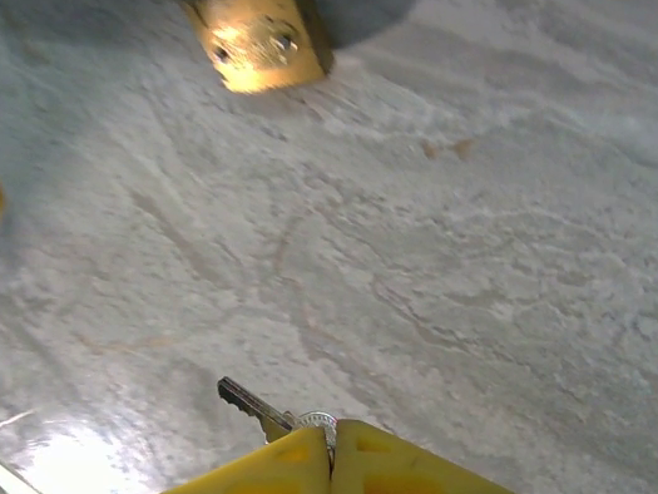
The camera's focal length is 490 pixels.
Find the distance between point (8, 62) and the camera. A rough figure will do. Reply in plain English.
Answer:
About 18 centimeters from the camera.
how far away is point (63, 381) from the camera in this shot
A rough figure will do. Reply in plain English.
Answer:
About 18 centimeters from the camera.
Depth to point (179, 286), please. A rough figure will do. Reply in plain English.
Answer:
I'd say 15 centimeters.
